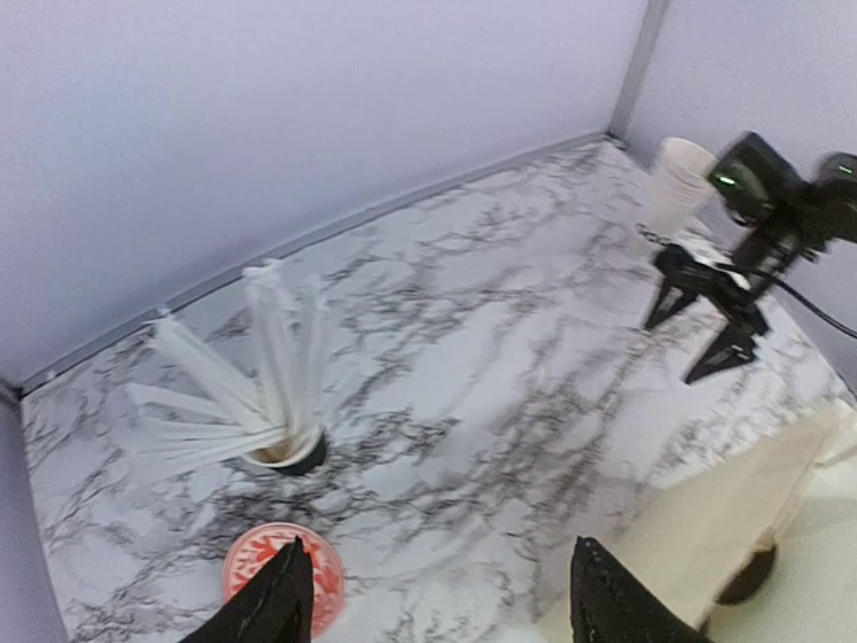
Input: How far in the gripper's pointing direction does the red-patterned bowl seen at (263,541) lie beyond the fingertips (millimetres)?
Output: about 196 millimetres
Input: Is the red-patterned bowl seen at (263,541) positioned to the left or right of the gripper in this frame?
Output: left
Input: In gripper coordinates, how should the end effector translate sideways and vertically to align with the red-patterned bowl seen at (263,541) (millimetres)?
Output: 167 millimetres left; 252 millimetres down
